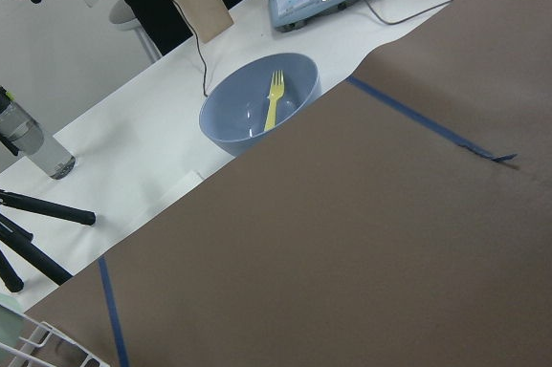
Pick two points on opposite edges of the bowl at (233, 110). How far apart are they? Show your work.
Physical span ≈ 18.0 cm
Opposite edges: (206, 135), (311, 59)
Apparent span = √((311 - 206)² + (135 - 59)²) = 130 px
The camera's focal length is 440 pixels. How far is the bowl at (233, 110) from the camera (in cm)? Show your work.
Distance from the camera = focal length × physical span / apparent span = 440 × 18.0 / 130 = 60.9 cm
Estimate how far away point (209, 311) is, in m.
0.45
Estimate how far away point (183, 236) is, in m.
0.52
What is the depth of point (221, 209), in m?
0.52
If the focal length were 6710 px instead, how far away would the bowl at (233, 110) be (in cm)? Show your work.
Distance from the camera = focal length × physical span / apparent span = 6710 × 18.0 / 130 = 929.1 cm
